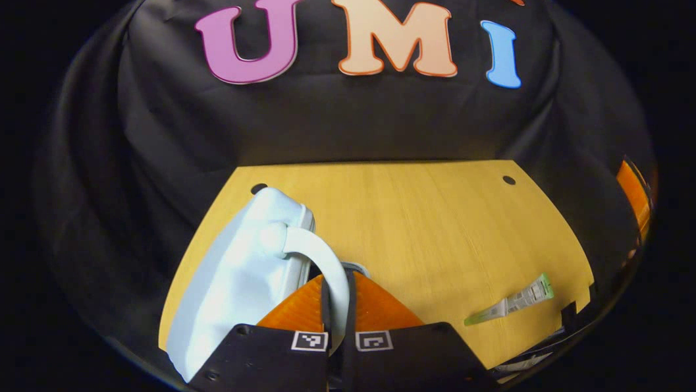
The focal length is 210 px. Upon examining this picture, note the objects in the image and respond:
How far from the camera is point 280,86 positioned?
48.4 cm

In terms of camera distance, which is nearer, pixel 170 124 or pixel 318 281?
pixel 318 281

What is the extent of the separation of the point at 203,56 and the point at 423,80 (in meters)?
0.642

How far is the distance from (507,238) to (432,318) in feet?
1.056

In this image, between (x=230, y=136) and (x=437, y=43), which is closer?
(x=437, y=43)

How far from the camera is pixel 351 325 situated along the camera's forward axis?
0.078 metres

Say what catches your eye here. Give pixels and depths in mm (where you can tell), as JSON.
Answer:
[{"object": "skin care tube", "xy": [509, 304]}, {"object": "wooden table", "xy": [433, 222], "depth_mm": 488}, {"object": "pale blue suitcase", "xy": [236, 274]}]

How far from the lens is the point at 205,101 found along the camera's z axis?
0.477 metres

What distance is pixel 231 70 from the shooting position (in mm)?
415

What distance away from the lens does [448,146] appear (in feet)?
2.162

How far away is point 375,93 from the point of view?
20.61 inches

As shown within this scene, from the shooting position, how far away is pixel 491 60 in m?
0.398

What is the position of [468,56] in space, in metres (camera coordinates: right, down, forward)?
(0.365, -0.460, 0.412)

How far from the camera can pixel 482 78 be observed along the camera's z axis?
45.1cm

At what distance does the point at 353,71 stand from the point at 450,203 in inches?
18.96

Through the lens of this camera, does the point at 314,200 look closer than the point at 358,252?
No

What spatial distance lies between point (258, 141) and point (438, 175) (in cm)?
59.6

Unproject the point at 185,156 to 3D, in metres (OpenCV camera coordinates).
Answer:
(-0.606, -0.159, 0.601)
